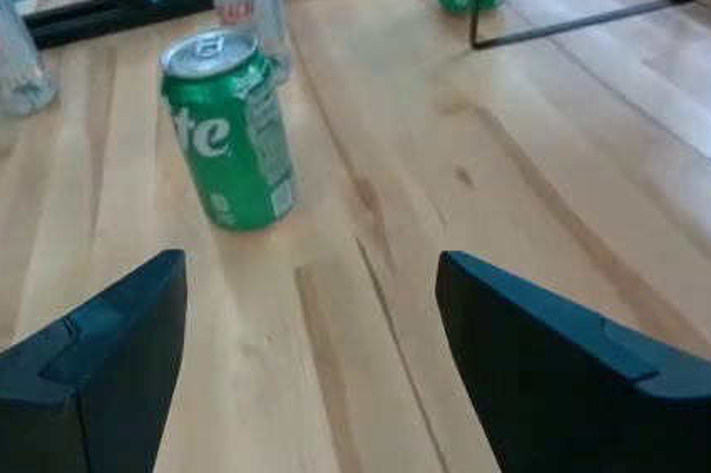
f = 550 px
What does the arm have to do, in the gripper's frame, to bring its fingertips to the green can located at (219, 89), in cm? 4.1 cm to the left; 0.3 cm up; 19.3 cm forward
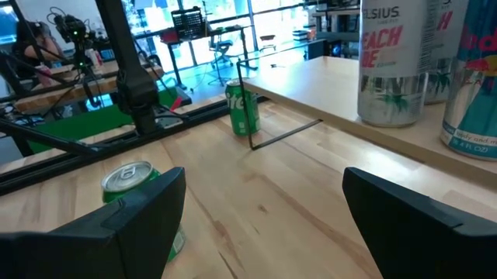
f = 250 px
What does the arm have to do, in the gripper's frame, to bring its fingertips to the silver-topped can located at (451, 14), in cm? 15.1 cm to the right; 7.8 cm up; 12.5 cm forward
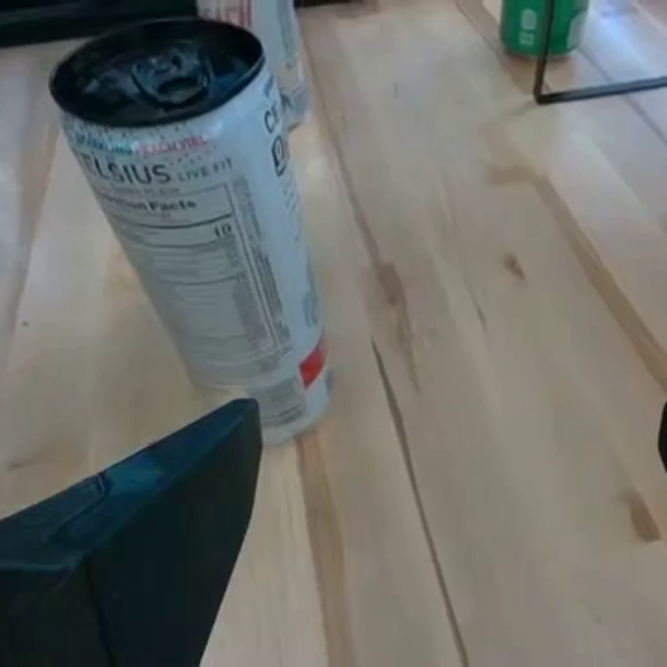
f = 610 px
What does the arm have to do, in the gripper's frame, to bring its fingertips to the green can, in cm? 6.8 cm to the right; 10.4 cm up; 40.1 cm forward
